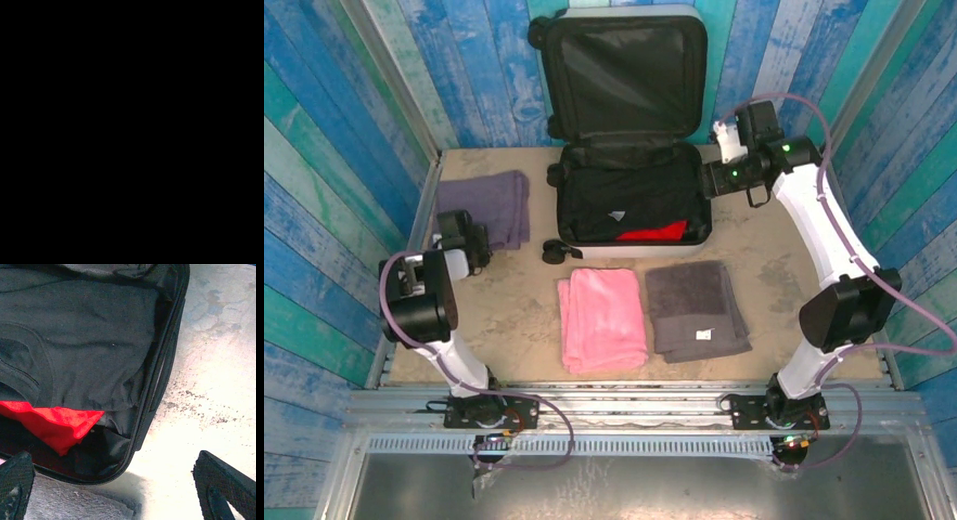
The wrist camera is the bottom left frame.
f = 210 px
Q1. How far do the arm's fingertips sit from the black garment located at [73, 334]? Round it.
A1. Distance is 0.21 m.

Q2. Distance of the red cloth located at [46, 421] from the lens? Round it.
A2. Depth: 0.30 m.

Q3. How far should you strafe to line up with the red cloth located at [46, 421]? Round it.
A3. 0.10 m to the left or so.

